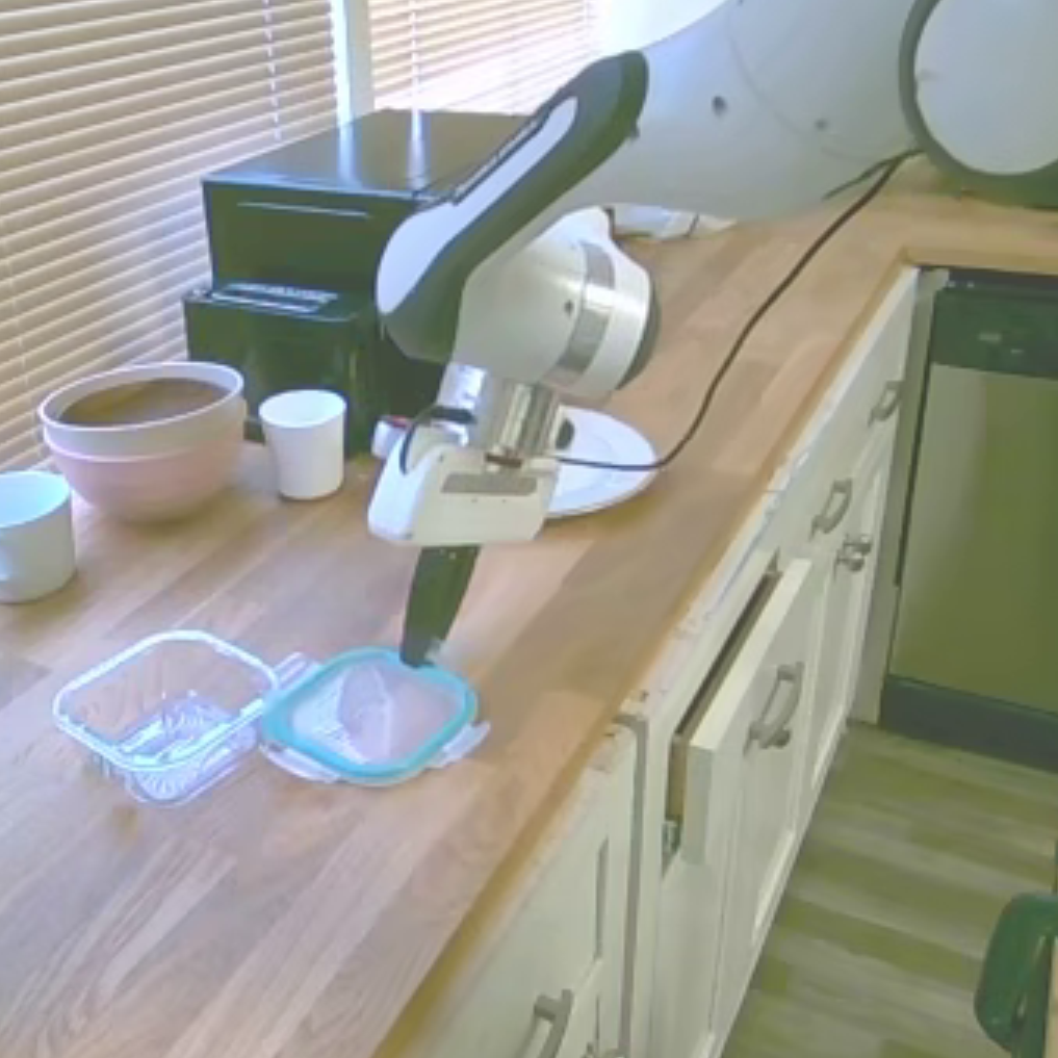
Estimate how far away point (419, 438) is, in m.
0.821
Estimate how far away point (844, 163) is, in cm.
55.3
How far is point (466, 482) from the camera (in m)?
0.865
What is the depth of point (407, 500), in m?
0.815
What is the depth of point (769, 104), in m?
0.544
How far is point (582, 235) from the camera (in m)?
0.795
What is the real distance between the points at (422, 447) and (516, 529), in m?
0.158
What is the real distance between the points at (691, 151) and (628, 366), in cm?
20.3
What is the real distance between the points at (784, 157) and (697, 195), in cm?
5.0
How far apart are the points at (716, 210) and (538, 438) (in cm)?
28.4
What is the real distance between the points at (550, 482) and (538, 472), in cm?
1.9
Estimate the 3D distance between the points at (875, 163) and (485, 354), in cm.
26.0
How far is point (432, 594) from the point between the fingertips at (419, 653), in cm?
5.4
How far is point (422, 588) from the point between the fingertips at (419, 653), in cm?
5.5
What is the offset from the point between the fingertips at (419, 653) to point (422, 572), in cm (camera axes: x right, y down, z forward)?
0.1, -6.3, -2.3
